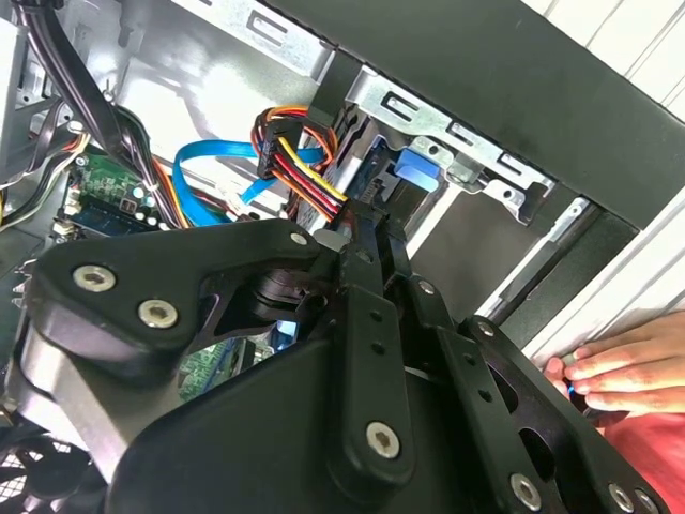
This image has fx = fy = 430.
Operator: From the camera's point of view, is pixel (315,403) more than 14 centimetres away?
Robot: Nope
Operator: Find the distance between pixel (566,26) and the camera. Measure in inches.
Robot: 11.0 inches
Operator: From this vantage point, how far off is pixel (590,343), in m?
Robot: 0.423 metres
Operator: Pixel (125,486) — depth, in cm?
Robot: 5.2 centimetres
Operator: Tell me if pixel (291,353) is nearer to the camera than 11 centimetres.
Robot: Yep
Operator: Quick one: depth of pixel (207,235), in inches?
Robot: 3.8 inches
